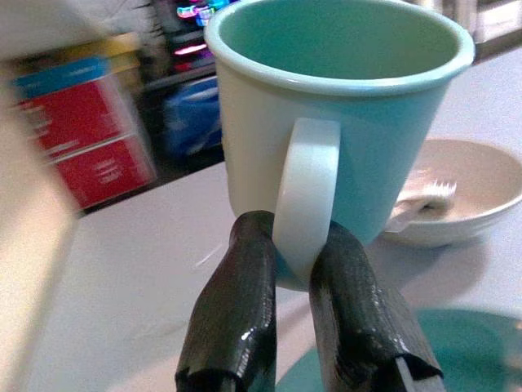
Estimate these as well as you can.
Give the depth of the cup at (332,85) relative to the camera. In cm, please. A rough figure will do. approximately 8 centimeters
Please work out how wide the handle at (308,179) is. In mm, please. approximately 13 millimeters
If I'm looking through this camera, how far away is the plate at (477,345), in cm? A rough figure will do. approximately 19 centimeters
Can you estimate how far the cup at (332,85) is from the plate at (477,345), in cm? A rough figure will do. approximately 19 centimeters
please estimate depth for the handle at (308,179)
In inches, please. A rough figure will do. approximately 3 inches
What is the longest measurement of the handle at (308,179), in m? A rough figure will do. approximately 0.04 meters
